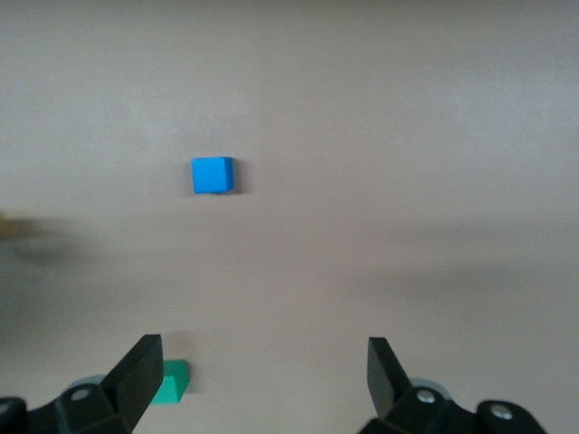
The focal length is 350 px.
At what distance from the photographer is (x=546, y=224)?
0.531 meters

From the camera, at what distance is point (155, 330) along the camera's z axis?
1.921 ft

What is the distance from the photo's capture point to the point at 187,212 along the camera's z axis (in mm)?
547

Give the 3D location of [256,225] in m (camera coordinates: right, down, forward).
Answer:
(-0.055, 0.011, 0.547)

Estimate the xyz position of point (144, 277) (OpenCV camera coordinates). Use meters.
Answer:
(-0.241, 0.096, 0.569)

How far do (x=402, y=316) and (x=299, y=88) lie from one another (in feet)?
1.280

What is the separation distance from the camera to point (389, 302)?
562 mm

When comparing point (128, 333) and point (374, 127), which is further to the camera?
point (128, 333)

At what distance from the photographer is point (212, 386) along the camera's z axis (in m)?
0.601

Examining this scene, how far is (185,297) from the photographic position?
1.879 ft

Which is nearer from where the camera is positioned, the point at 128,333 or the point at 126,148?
the point at 126,148

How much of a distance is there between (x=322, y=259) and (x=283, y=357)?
0.182 meters

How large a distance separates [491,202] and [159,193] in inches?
20.07

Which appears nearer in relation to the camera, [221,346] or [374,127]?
[374,127]

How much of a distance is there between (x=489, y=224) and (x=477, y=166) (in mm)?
92

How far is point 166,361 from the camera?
0.593 meters

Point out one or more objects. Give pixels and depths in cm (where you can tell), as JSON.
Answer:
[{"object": "blue block", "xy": [212, 174], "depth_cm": 48.9}, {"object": "green cube", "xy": [169, 382]}]

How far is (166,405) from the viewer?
61.1 cm
